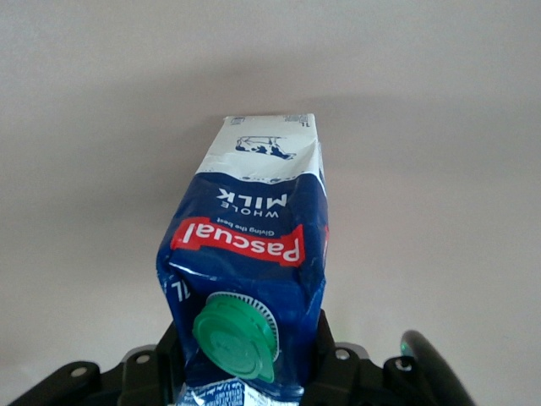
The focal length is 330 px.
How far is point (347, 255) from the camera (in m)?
0.441
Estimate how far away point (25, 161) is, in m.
0.385
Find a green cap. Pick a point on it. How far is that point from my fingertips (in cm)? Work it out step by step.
Where the fingertips would meet: at (251, 323), depth ≈ 16.4 cm
Green cap: at (233, 334), depth ≈ 10.8 cm
Forward = object depth - fingertip depth = 10.8 - 16.4 = -5.6 cm
Right of the fingertips ≈ -0.2 cm
Down from the fingertips ≈ -1.7 cm
Straight-line distance = √(forward² + right² + down²) = √((-5.6)² + (-0.2)² + (-1.7)²) = 5.9 cm
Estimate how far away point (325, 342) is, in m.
0.124
